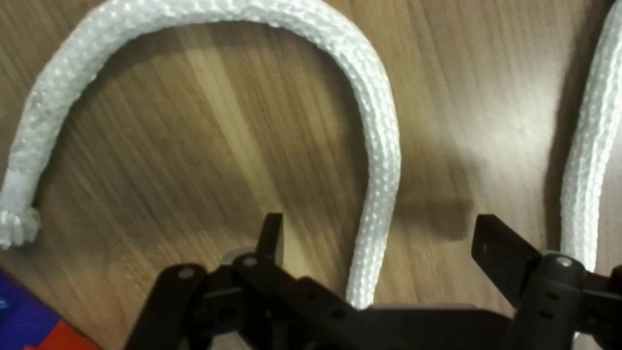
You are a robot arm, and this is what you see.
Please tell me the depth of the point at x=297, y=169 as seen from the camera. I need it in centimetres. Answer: Approximately 15.8 cm.
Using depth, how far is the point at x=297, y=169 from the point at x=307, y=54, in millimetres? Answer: roughly 48 mm
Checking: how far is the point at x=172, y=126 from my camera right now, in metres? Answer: Maybe 0.150 m.
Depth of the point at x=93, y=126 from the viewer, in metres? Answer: Roughly 0.150 m.
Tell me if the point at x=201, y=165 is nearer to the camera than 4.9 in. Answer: no
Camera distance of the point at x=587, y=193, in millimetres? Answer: I'd estimate 148 mm.
